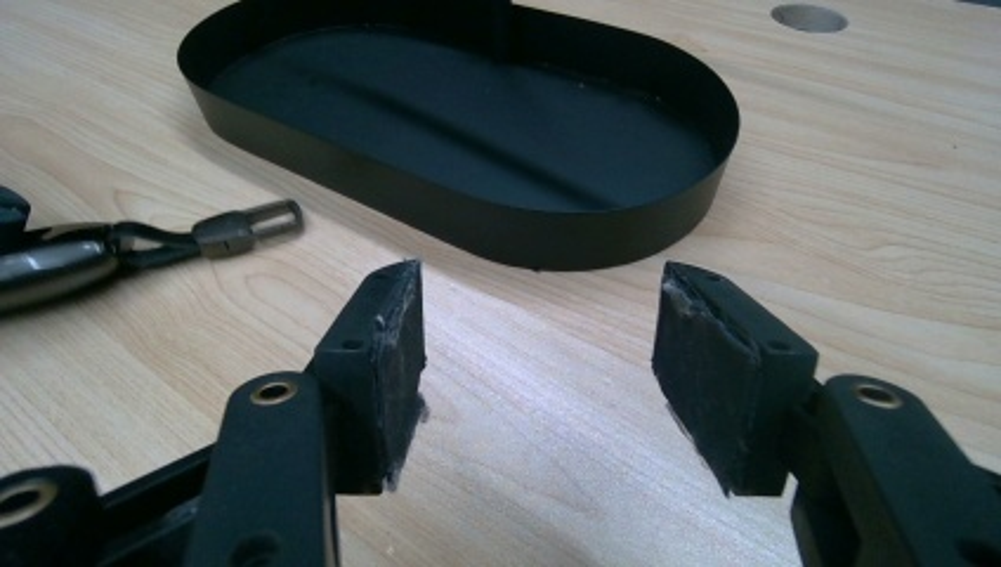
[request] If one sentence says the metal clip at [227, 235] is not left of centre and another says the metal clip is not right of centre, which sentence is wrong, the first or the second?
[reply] the first
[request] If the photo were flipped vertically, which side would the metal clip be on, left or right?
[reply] left
